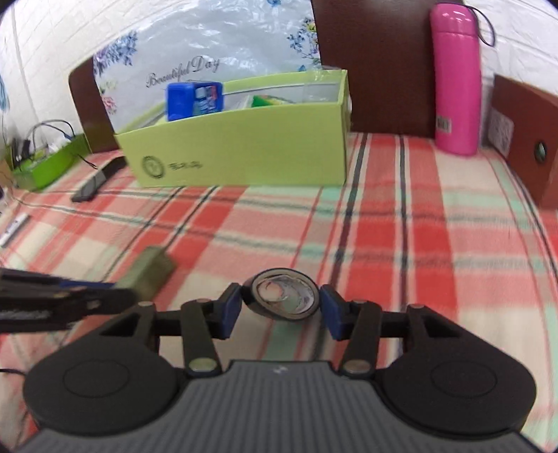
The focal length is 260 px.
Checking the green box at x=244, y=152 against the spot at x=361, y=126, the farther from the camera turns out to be the spot at x=361, y=126.
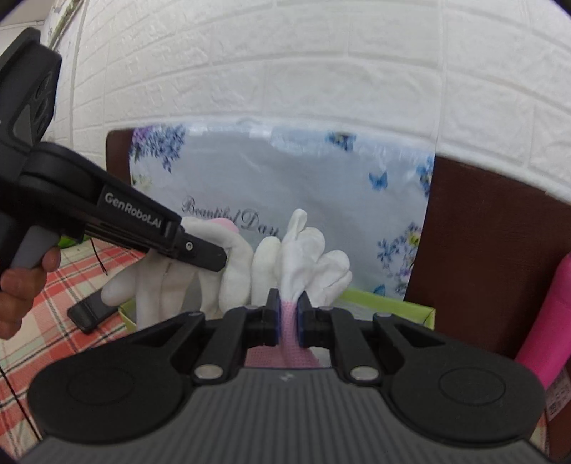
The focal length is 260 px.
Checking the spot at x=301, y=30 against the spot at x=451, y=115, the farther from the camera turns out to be the spot at x=301, y=30.
